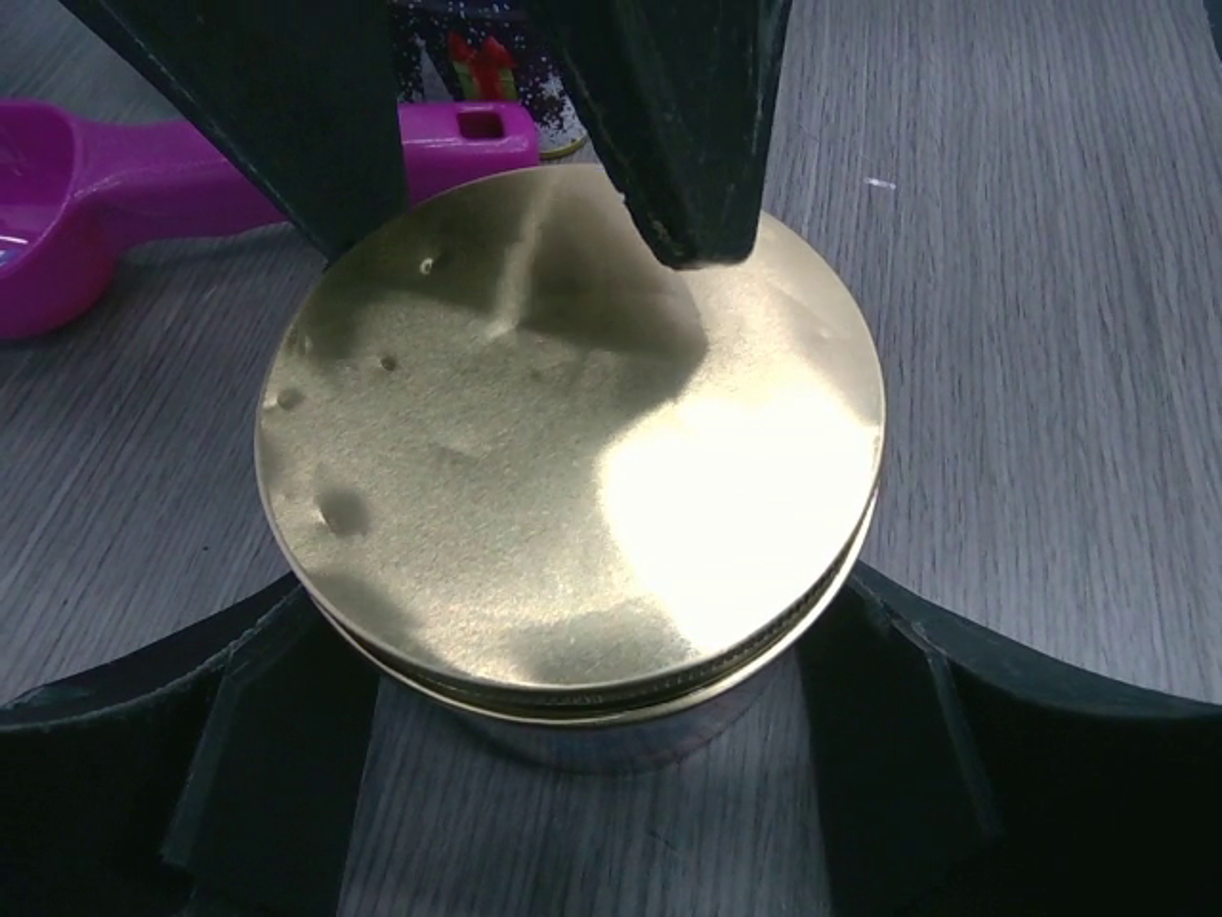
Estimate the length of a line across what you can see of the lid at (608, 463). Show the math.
Real size ≈ 8.2 cm
Edges: (319, 281), (829, 603)
Size in the image = sqrt((829 - 319)^2 + (603 - 281)^2) = 603 px
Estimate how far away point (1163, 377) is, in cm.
17.1
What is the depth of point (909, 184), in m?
0.209
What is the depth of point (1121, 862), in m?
0.060
